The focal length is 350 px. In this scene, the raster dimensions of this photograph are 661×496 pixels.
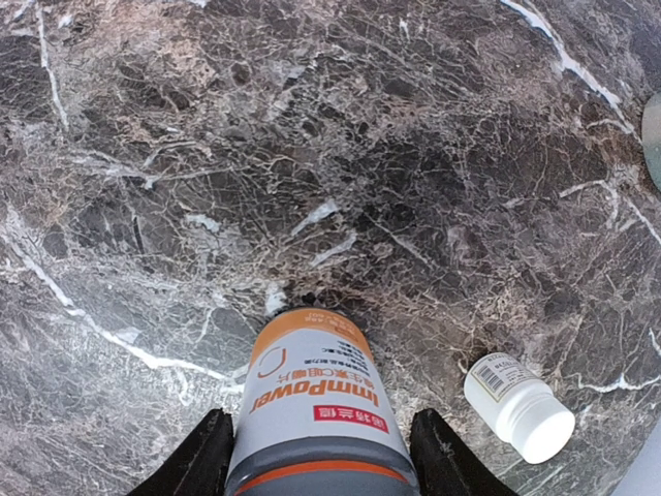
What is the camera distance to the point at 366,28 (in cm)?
14.0

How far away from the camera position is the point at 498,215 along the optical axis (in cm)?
15.9

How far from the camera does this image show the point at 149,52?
133mm

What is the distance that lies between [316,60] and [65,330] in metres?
0.18

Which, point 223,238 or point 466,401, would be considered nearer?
point 223,238

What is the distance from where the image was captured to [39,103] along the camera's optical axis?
5.11 inches

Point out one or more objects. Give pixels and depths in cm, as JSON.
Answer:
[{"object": "tilted orange bottle", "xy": [310, 398], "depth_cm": 8.6}]

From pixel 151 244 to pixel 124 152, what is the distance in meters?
0.04

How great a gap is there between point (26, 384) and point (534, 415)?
268 mm

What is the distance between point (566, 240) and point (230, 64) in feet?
0.64

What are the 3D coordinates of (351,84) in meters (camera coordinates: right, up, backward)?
(0.014, 0.072, -0.144)

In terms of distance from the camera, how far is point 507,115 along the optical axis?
0.498 ft

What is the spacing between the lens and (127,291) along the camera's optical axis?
0.15 m

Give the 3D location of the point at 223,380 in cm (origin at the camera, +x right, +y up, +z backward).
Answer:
(-4.7, -6.4, -15.9)

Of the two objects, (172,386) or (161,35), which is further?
(172,386)

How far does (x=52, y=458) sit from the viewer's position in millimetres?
158

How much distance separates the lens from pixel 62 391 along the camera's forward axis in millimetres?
153
